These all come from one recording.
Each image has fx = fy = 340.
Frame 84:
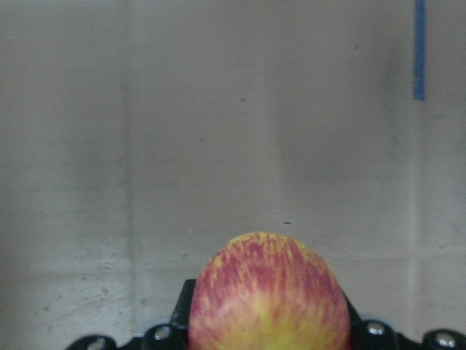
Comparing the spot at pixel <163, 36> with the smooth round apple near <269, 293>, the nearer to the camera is the smooth round apple near <269, 293>.
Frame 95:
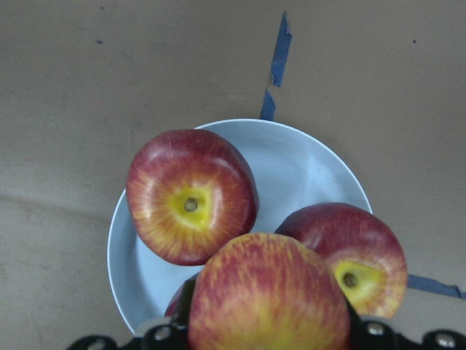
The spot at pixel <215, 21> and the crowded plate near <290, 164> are 11.4 cm apart.
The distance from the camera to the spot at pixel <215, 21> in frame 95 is 23.9 cm.
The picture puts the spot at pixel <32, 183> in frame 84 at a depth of 28.1 cm.
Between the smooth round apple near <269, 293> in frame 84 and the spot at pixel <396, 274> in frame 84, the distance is 23.1 cm.
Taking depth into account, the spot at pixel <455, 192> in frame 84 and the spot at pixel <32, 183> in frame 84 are 36.2 cm apart.
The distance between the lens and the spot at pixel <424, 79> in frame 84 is 28.7 cm.
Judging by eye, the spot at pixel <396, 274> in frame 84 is 29.8 cm from the camera.
